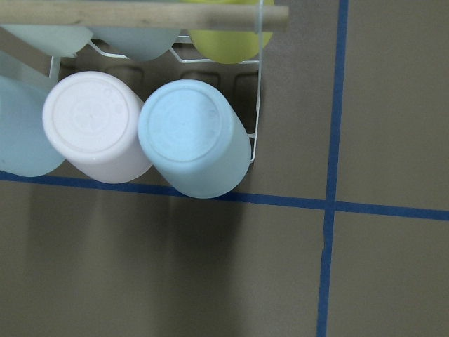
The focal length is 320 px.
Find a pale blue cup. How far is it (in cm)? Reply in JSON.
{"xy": [193, 137], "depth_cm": 18.5}
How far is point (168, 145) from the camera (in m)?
0.186
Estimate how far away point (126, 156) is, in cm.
20.2
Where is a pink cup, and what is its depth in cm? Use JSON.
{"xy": [95, 126], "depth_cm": 19.2}
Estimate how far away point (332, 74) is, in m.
0.345
